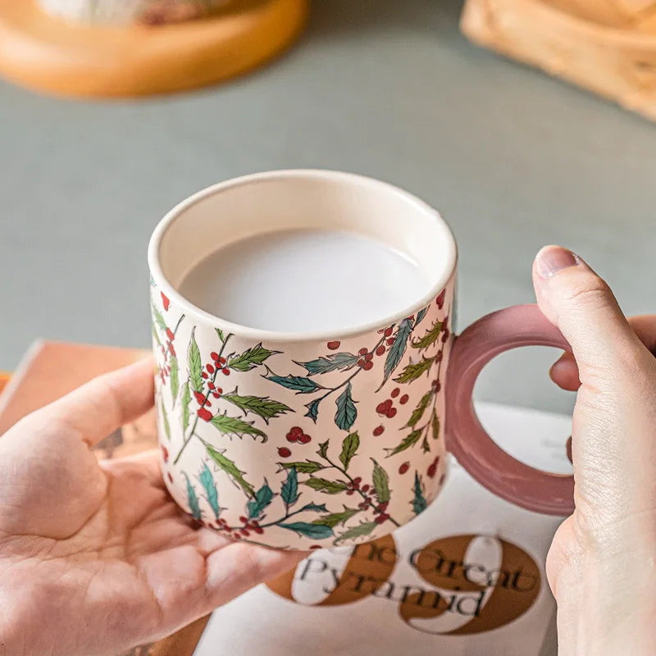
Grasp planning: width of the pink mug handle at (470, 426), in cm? 4.1 cm
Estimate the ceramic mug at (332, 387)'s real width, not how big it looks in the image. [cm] 10.5 cm
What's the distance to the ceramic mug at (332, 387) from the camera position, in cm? 37.7 cm
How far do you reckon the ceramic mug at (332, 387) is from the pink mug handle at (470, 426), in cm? 6.6 cm
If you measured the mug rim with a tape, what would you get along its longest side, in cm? 8.2 cm
